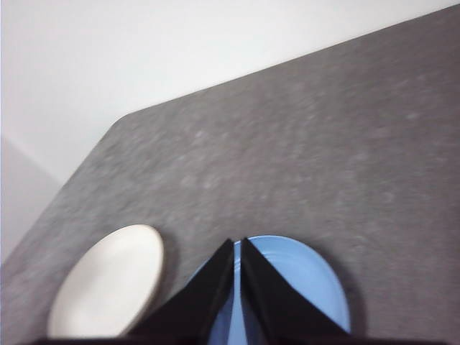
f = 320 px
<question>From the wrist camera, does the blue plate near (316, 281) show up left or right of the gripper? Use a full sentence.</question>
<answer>To bring the tool in line with the blue plate near (316, 281), nudge it right.</answer>
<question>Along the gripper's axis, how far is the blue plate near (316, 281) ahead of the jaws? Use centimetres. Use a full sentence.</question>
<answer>The remaining forward travel before the fingers are even with the blue plate near (316, 281) is 17.0cm.</answer>
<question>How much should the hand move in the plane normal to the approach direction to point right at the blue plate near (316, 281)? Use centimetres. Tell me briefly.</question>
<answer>Move the gripper 8.3cm to the right and 15.7cm down.</answer>
